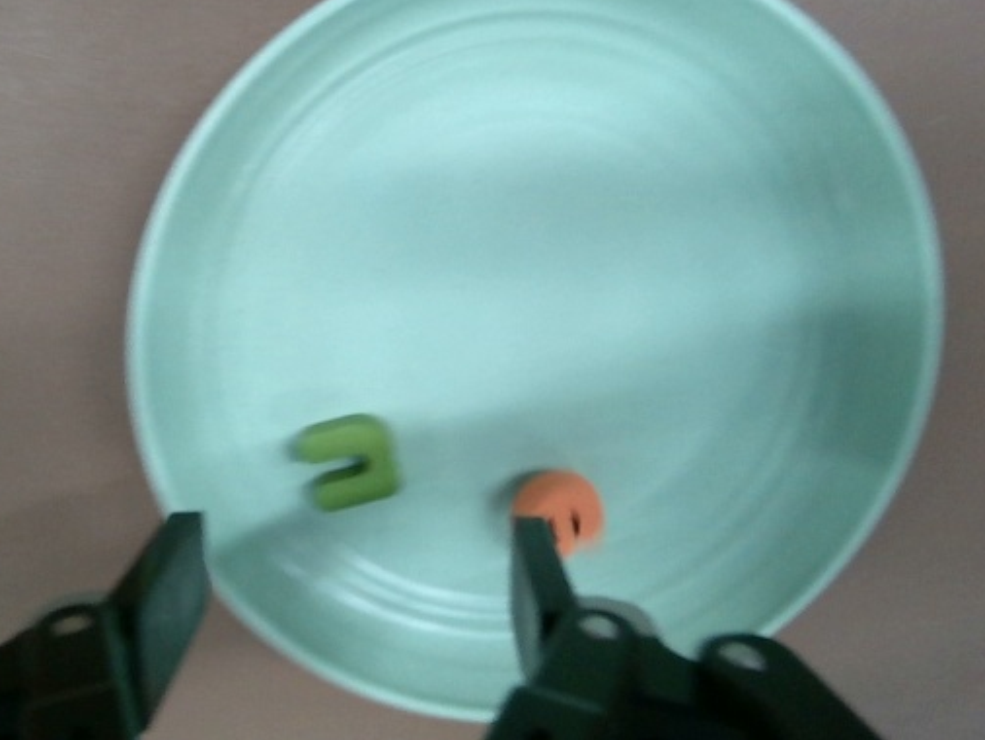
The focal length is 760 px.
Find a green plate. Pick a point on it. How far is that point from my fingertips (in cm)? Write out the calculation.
Where the fingertips would meet: pixel (362, 552), depth ≈ 16.4 cm
Green plate: pixel (551, 201), depth ≈ 19.7 cm
Forward = object depth - fingertip depth = 19.7 - 16.4 = 3.3 cm
Right of the fingertips ≈ 4.7 cm
Down from the fingertips ≈ -8.0 cm
Distance = √(forward² + right² + down²) = √(3.3² + 4.7² + (-8.0)²) = 9.8 cm
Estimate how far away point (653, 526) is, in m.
0.217
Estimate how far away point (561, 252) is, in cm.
20.0
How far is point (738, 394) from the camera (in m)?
0.211
